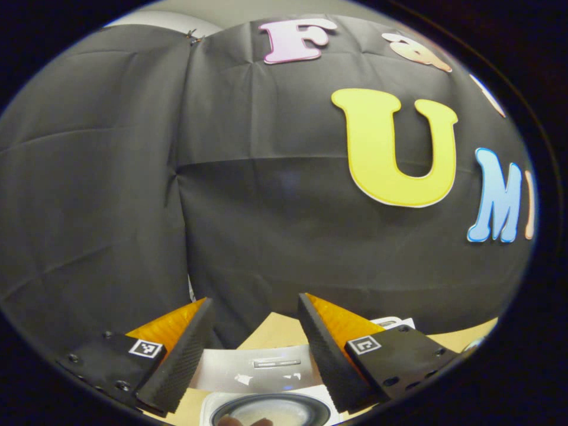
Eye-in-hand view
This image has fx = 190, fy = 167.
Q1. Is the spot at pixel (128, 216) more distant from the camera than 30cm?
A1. yes

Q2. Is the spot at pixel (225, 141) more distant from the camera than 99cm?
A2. no

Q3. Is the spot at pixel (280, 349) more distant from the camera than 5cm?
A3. yes

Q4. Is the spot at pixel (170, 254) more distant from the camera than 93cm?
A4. no

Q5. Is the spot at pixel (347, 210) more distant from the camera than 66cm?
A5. no

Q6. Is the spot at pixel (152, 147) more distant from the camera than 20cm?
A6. yes

